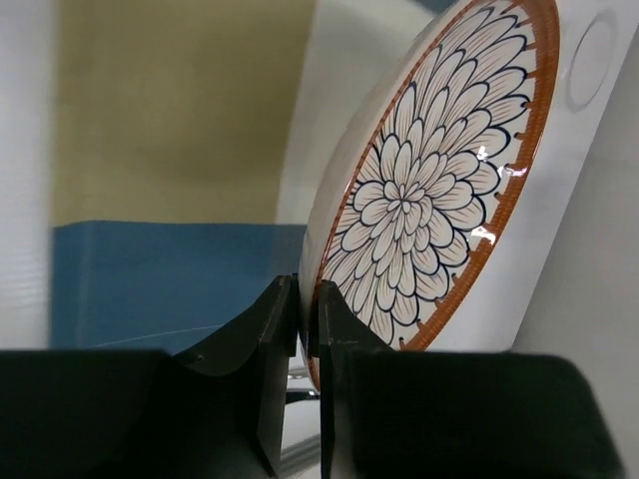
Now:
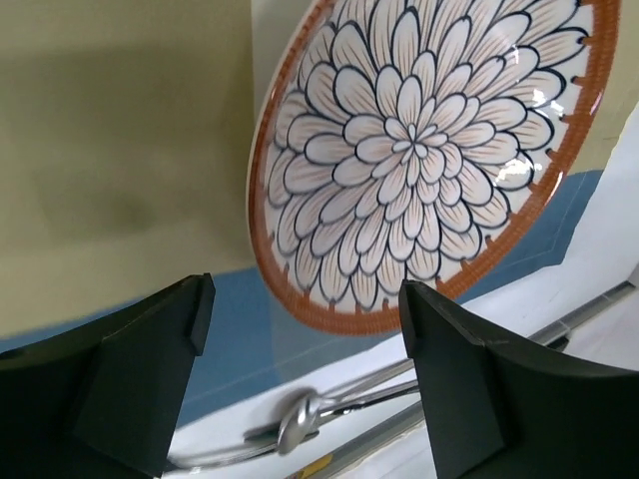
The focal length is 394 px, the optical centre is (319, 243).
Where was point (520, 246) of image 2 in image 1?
hidden
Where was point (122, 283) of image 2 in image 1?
[199, 207]
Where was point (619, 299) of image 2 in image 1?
hidden
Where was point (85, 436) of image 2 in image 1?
on the gripper
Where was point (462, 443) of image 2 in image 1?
on the gripper
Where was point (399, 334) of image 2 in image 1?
hidden
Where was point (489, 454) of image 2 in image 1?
on the gripper
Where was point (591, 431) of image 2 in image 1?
on the gripper
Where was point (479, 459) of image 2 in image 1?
on the gripper
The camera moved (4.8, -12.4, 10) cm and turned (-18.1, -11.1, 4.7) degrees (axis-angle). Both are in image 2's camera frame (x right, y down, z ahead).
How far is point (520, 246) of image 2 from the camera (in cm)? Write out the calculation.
In image 1: hidden, so can't triangulate
Depth by eye ≈ 34.7 cm
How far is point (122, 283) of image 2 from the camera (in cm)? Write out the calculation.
In image 1: (199, 207)
Lens distortion: small
With the camera's turn undone = (199, 207) rotated by (18.1, 11.1, -4.7) degrees = (265, 85)
Parallax in y = 85 - 283 = -198 px
Pixels from centre = 85 - 243 = -158 px
Depth = (focal length × move down - pixels from centre × move ahead) / parallax = (394 × (-12.4) - (-158) × 10) / (-198) = (-4885.6 - (-1580)) / (-198) = -3305.6 / (-198) = 16.7 cm
